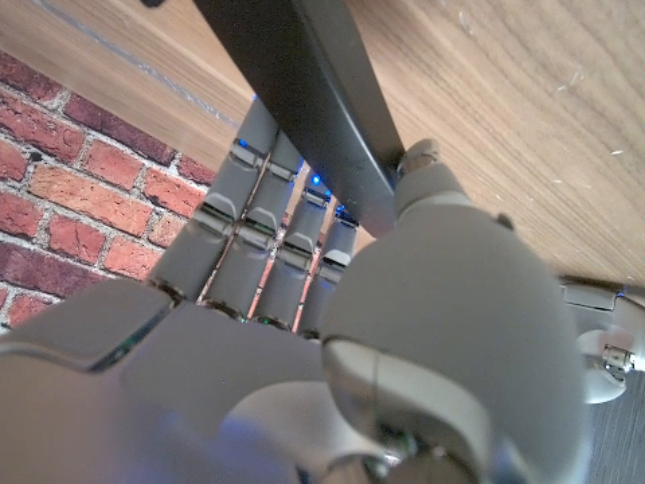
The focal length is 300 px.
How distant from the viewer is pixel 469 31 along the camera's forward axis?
16.5 cm

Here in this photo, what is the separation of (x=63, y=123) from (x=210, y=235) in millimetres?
581

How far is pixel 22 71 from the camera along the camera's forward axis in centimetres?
44.9

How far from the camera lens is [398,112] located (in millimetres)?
240

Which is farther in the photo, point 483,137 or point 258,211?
point 483,137

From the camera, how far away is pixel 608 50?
0.15m

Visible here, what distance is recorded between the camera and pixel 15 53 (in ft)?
1.39

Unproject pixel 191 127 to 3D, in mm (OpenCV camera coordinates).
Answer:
(-192, -155, 425)

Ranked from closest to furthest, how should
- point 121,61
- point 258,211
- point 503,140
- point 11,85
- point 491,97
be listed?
point 258,211 < point 491,97 < point 503,140 < point 121,61 < point 11,85

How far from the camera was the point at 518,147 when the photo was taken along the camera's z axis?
0.23m

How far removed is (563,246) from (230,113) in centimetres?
38.7

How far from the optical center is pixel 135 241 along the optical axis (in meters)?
0.53

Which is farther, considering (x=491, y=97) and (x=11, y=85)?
(x=11, y=85)

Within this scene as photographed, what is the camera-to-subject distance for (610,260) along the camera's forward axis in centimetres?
32.7

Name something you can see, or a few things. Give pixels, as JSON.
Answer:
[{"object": "stapler", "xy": [304, 93]}]

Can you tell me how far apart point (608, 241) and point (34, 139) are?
77.2 cm

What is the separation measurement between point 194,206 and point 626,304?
2.135 feet

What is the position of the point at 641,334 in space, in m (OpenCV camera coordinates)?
(0.346, 0.094, 0.358)
